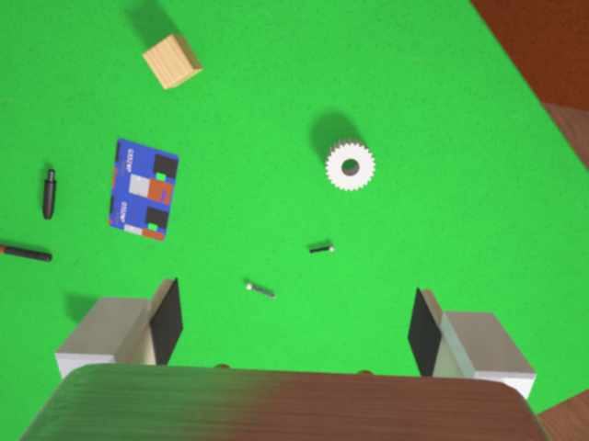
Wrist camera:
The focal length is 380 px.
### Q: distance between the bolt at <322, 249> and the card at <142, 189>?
0.170 metres

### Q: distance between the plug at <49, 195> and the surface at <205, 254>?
0.146 metres

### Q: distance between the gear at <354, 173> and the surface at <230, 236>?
0.129 metres

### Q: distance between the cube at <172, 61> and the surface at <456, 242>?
0.276 metres

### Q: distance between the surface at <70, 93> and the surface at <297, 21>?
0.192 metres

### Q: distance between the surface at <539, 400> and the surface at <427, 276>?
0.204 metres

